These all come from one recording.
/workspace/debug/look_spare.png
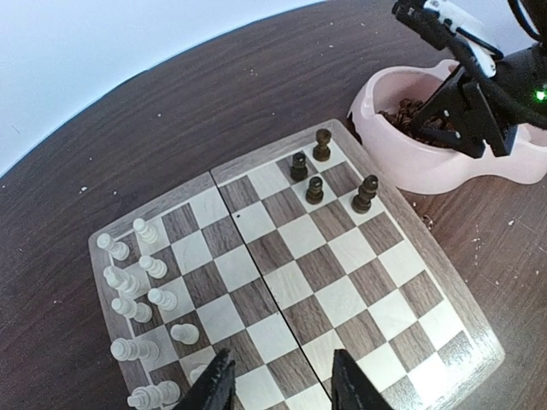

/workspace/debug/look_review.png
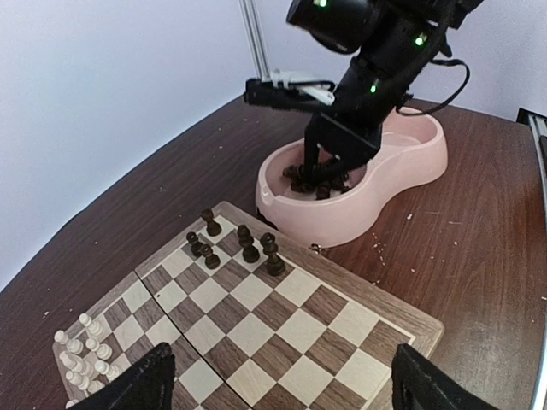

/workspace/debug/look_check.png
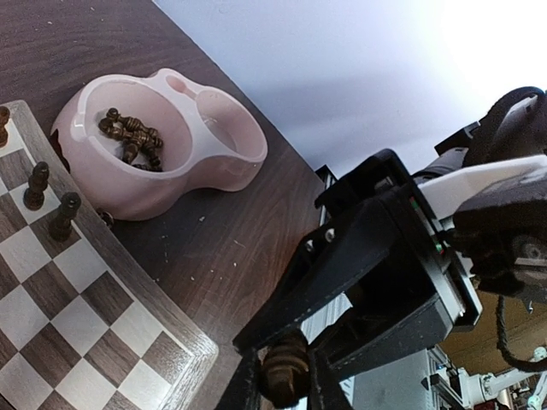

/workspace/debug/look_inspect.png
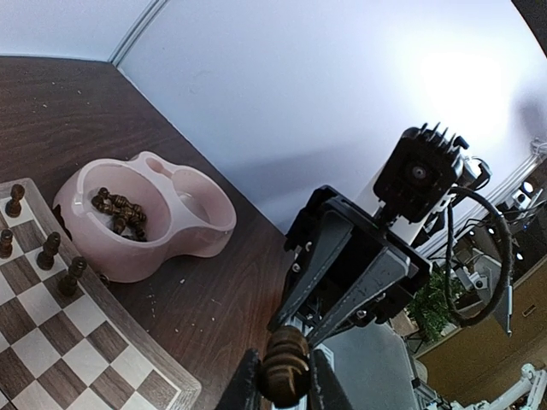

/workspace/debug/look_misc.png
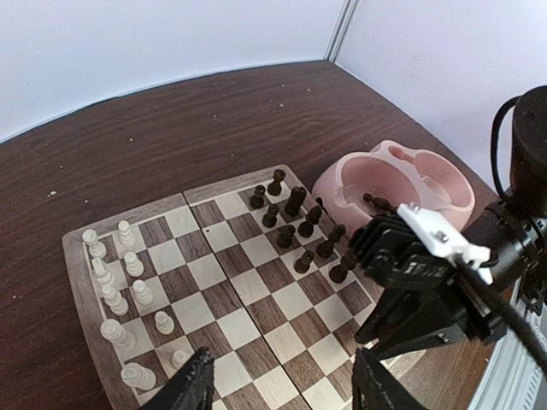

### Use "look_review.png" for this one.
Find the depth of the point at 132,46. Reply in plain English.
The distance between the lens and the point at 132,46 is 48.0 centimetres.

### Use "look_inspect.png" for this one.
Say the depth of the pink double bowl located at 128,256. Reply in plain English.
Along the camera's viewing axis, the pink double bowl located at 128,256 is 26.8 centimetres out.

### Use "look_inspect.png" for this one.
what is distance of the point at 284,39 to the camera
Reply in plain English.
The camera depth at the point at 284,39 is 61.5 centimetres.

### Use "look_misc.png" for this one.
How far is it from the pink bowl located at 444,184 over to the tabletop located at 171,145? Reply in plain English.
As the crow flies, the pink bowl located at 444,184 to the tabletop located at 171,145 is 46.5 centimetres.

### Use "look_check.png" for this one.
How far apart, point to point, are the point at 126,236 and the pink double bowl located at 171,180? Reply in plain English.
The straight-line distance between the point at 126,236 and the pink double bowl located at 171,180 is 6.5 centimetres.

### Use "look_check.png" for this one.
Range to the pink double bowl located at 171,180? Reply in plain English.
Along the camera's viewing axis, the pink double bowl located at 171,180 is 24.7 centimetres out.

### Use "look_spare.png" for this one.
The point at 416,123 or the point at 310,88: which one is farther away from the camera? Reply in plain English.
For the point at 416,123 versus the point at 310,88, the deeper object is the point at 310,88.

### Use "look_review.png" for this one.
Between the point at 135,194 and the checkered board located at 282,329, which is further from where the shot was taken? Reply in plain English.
Between the checkered board located at 282,329 and the point at 135,194, the object deeper in the scene is the point at 135,194.

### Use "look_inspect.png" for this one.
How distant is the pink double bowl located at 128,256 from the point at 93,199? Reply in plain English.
The segment joining the point at 93,199 and the pink double bowl located at 128,256 has a length of 11.0 centimetres.

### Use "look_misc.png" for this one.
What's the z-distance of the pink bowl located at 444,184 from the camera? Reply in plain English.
Looking through the camera, the pink bowl located at 444,184 is about 46.5 centimetres away.

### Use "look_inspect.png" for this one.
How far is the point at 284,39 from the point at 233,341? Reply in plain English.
Going straight from the point at 284,39 to the point at 233,341 covers 65.2 centimetres.

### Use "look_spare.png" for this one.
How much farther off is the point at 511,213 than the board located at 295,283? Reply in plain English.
The distance from the camera to the point at 511,213 exceeds that to the board located at 295,283 by 4.0 centimetres.

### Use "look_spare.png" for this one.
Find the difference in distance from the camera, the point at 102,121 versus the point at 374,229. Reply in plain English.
The additional distance from the camera to the point at 102,121, beyond the point at 374,229, is 12.5 centimetres.

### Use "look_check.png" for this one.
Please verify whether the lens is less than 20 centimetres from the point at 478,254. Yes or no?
Yes

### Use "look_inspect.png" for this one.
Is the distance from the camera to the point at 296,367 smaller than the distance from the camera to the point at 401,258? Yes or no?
Yes

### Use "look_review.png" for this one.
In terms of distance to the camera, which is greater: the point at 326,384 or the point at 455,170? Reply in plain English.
In terms of distance to the camera, between the point at 326,384 and the point at 455,170 the larger belongs to the point at 455,170.

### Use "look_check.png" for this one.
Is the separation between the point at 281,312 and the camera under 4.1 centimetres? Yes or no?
No

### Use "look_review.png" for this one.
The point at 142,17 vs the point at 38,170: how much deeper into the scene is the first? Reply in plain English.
The depth of the point at 142,17 exceeds that of the point at 38,170 by 6.8 centimetres.

